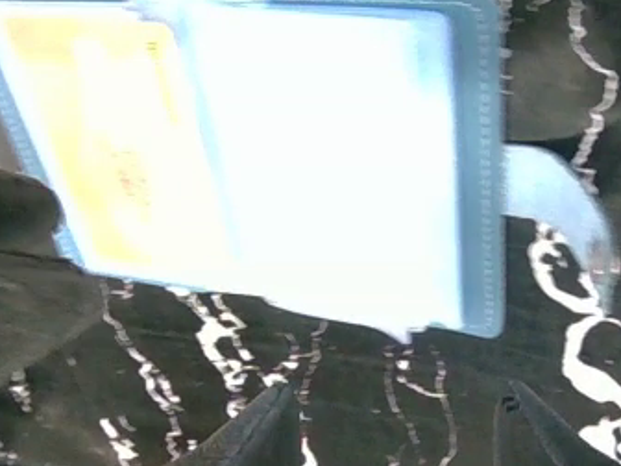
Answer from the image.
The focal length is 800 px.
I'd like to know which is nearer the camera: pixel [100, 400] or the card at [109, 137].
=> The card at [109, 137]
I'd like to know which is nearer the camera: pixel [483, 150] or pixel [333, 333].
=> Pixel [483, 150]
I'd like to know which is nearer the camera: pixel [522, 318] or pixel [403, 91].
=> Pixel [403, 91]
